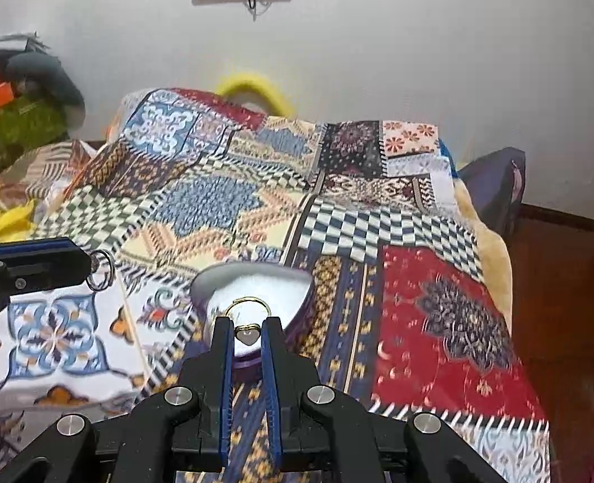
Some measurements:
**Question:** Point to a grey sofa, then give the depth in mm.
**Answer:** I don't see any grey sofa in this image.

**Question:** Give a pixel on a patchwork bedspread, and its distance along the optical axis in mm.
**Answer:** (419,310), 279 mm

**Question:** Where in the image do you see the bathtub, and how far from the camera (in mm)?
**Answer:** No bathtub in view, so I can't say.

**Question:** At which pixel can you see a heart-shaped purple box, and how far away, in mm?
**Answer:** (302,306), 246 mm

